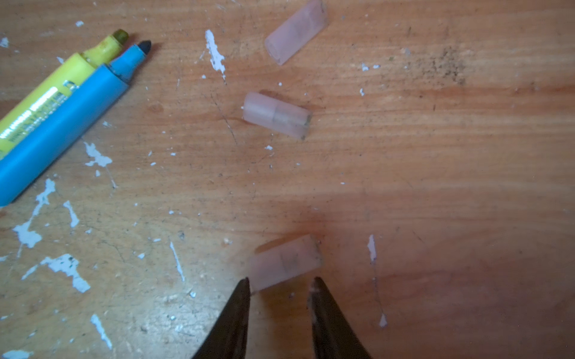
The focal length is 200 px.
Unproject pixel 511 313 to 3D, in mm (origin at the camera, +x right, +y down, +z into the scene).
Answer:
(114, 65, 100)

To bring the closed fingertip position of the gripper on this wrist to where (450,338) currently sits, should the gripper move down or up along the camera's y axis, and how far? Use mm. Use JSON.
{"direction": "down", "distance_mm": 26}

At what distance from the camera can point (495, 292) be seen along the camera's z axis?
0.101 metres

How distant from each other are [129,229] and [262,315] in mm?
85

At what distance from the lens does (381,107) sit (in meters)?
0.115

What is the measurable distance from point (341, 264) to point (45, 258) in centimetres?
16.4

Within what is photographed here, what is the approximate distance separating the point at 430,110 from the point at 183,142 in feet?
0.468

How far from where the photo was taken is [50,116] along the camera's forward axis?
0.351 ft

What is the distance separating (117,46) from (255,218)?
4.87 inches

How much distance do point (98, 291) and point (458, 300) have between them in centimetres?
18.8

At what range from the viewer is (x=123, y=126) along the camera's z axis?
0.120 m

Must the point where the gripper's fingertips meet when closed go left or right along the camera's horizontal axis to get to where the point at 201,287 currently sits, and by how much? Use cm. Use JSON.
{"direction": "left", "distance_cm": 4.1}

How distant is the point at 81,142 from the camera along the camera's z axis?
4.71 inches

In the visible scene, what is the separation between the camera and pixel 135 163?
0.117 m

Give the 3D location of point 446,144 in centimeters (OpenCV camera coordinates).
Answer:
(9.2, -1.5, 11.1)

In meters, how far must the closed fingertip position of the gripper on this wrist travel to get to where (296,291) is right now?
0.016

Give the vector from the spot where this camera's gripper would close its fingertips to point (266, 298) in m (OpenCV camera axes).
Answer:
(-0.006, 0.011, 0.011)

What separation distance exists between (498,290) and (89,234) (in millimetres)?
218

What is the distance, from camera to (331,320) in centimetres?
6.7

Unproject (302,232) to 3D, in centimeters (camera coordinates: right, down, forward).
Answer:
(1.2, 2.9, 10.9)

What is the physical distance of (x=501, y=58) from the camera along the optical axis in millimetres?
116

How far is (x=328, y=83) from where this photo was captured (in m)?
0.118
